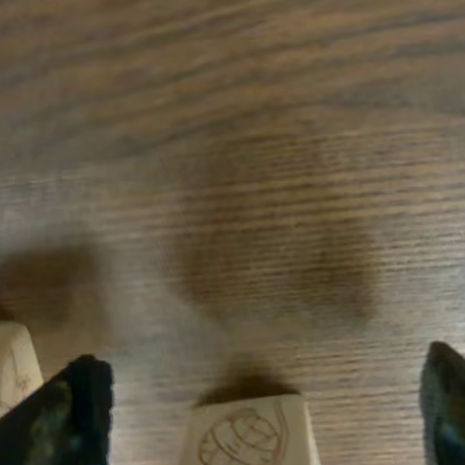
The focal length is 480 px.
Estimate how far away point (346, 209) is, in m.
0.10
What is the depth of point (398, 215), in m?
0.10
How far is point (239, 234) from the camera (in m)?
0.11
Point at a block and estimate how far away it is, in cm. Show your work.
Position in the image: (247, 439)
Endpoints: (187, 434), (312, 434)
Apparent size = 312 - 187 = 125 px
Physical size ~ 2.9 cm
Distance = focal length * physical size / apparent size = 480 * 2.9 / 125 = 11.1 cm
